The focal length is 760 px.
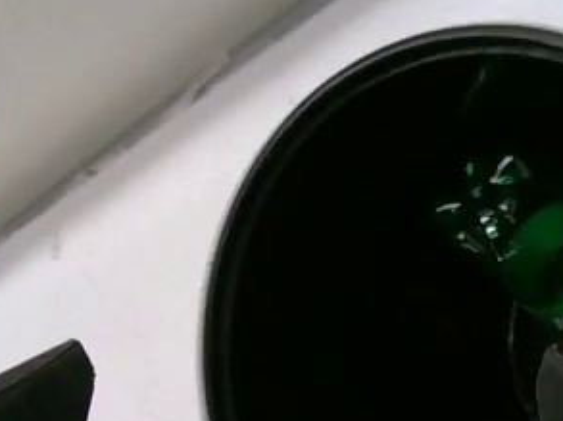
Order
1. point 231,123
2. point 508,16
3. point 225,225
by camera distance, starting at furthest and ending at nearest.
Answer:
point 231,123, point 508,16, point 225,225

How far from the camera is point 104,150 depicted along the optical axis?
2.860ft

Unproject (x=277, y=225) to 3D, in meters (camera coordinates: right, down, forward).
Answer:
(-0.001, 0.008, 0.349)

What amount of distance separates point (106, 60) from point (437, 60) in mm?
510

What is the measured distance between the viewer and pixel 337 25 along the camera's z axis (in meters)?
0.67

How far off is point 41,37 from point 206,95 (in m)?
0.16

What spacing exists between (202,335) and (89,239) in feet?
1.83

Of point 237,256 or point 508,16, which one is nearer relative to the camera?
point 237,256

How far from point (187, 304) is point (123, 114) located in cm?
22.1

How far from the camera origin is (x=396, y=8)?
0.63m

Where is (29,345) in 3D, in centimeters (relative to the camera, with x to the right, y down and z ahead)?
(-30.3, 16.4, 92.6)

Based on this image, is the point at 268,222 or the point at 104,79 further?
the point at 104,79

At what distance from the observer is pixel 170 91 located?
31.64 inches

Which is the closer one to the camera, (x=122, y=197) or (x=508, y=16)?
(x=508, y=16)

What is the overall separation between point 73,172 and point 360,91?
0.67 meters

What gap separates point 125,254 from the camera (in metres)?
0.82

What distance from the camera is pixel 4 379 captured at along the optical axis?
0.12 meters

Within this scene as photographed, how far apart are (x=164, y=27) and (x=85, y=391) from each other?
598 mm

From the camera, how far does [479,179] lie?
0.36 meters

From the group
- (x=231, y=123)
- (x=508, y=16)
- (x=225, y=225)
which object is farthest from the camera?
(x=231, y=123)

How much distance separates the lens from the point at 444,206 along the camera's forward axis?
0.37 m

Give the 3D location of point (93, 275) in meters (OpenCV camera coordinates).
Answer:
(-0.209, 0.074, 0.857)

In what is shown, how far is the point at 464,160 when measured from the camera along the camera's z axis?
35.0 centimetres
